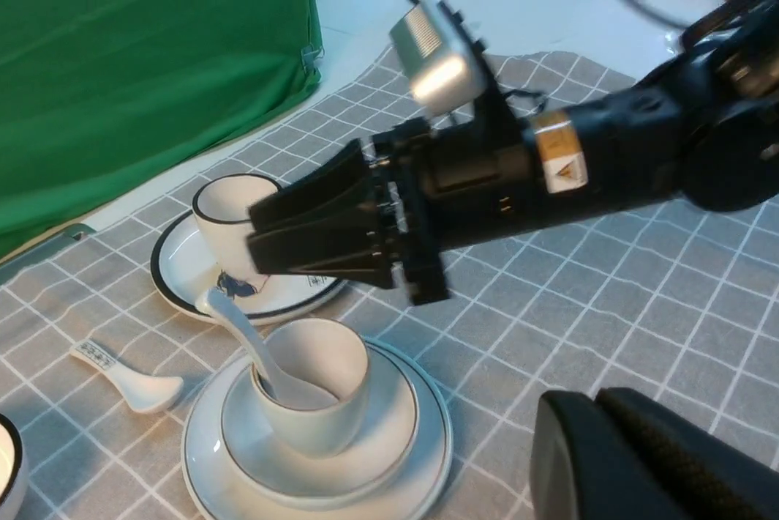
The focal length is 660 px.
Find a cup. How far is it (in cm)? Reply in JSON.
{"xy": [318, 350], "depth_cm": 43.1}
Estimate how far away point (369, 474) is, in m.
0.419
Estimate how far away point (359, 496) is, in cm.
38.0
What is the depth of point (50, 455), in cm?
47.0
